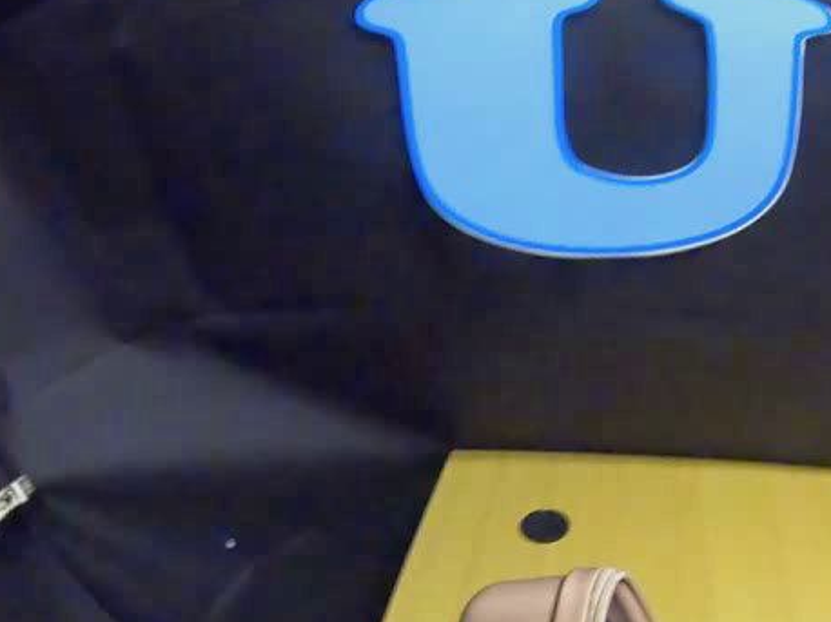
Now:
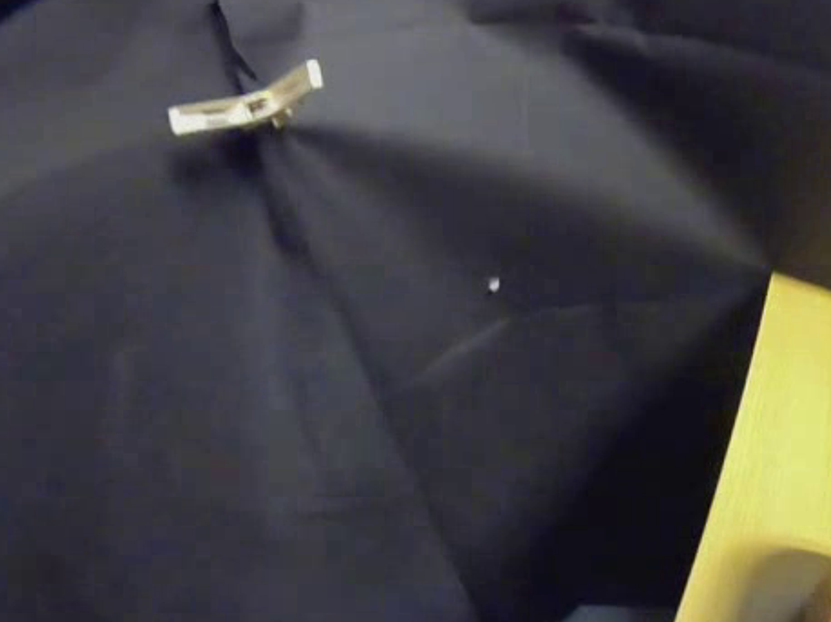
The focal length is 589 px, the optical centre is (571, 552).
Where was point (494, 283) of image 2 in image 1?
[230, 542]
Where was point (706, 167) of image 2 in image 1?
[346, 401]
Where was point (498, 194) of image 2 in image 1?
[203, 483]
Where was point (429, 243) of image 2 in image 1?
[173, 533]
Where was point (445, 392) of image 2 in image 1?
out of view
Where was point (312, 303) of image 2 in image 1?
[114, 602]
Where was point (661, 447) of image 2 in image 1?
hidden
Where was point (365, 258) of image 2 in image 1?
[135, 559]
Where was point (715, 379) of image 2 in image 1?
hidden
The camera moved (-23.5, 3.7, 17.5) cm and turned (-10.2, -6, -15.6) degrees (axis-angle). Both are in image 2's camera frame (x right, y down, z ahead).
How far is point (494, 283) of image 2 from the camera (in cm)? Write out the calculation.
Match in image 1: (230, 542)
Lens distortion: too large to triangulate
Estimated depth ≈ 45.7 cm
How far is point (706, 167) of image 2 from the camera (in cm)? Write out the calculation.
Match in image 1: (346, 401)
Lens distortion: too large to triangulate
Estimated depth ≈ 40.2 cm
